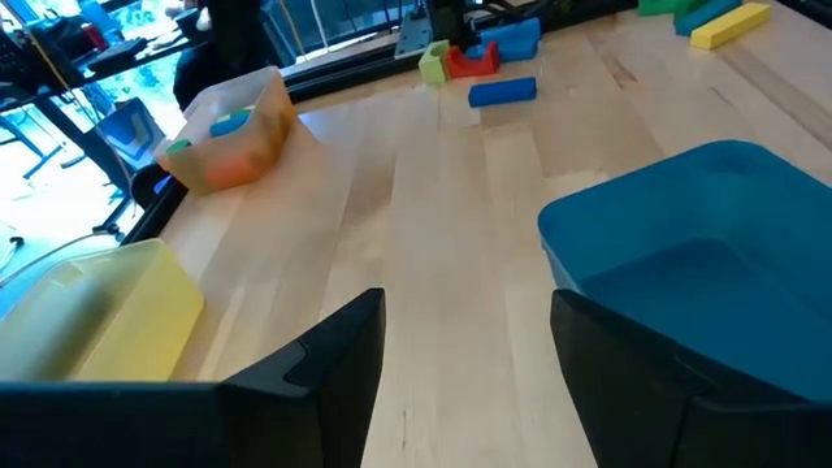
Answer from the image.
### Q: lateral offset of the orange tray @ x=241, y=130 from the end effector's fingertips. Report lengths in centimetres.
left: 21.2 centimetres

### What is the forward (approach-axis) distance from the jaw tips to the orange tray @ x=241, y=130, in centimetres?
about 38.5 centimetres

